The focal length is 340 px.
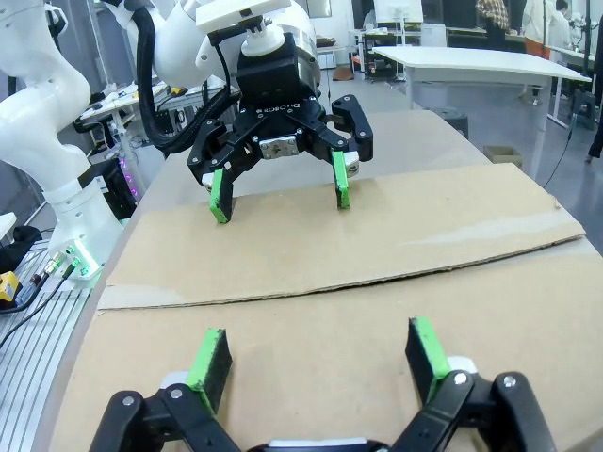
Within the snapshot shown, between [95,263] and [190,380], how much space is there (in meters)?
0.590

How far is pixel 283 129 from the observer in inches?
11.14

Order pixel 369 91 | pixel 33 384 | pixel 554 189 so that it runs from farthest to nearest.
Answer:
pixel 369 91, pixel 554 189, pixel 33 384

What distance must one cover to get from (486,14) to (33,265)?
635.9 cm

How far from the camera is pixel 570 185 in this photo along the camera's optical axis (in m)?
1.887

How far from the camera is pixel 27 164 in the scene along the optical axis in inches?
16.52

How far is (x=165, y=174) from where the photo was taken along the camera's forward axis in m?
0.605

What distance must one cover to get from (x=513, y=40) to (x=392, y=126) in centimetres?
581.8

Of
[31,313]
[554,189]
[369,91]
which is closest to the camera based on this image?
[31,313]

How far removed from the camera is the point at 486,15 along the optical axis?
4.244 metres

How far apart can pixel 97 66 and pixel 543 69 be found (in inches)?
169.42

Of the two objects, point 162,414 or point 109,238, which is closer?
point 162,414

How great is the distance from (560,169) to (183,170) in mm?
2667

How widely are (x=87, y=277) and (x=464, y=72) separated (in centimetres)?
150.5

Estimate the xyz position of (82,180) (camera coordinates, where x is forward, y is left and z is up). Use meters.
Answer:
(0.519, 0.393, 0.096)

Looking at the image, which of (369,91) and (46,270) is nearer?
(46,270)

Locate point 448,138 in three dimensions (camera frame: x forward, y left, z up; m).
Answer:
(0.578, -0.271, 0.177)

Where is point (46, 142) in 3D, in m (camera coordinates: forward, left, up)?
(0.426, 0.411, 0.147)

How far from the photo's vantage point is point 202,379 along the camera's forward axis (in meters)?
0.107

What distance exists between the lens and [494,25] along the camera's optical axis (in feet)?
14.260

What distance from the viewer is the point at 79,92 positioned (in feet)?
1.633

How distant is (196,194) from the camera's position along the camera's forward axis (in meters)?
0.524

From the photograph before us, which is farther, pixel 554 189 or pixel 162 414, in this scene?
pixel 554 189
